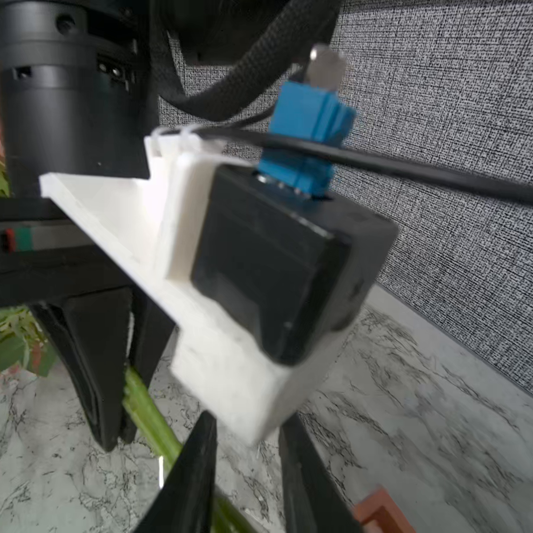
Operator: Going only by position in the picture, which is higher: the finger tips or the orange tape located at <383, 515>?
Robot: The finger tips are higher in the picture.
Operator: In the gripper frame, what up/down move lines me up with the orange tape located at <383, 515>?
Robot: The gripper should go 8.3 inches down.
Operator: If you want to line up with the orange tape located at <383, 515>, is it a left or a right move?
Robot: For the orange tape located at <383, 515>, it's right.
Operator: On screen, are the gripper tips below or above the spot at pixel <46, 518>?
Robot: The gripper tips appear above the spot at pixel <46, 518> in the frame.
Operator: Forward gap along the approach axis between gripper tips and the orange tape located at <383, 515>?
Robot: 3.0 inches.
